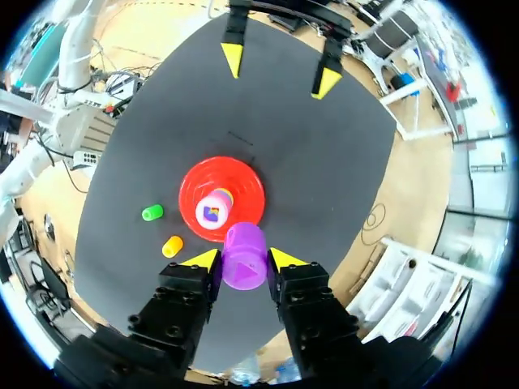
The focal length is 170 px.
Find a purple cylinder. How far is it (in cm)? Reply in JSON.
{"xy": [244, 257], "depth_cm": 10.0}
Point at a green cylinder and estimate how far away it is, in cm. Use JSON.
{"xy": [152, 212], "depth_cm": 28.9}
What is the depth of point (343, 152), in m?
0.358
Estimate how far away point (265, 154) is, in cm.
34.7
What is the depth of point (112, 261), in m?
0.333
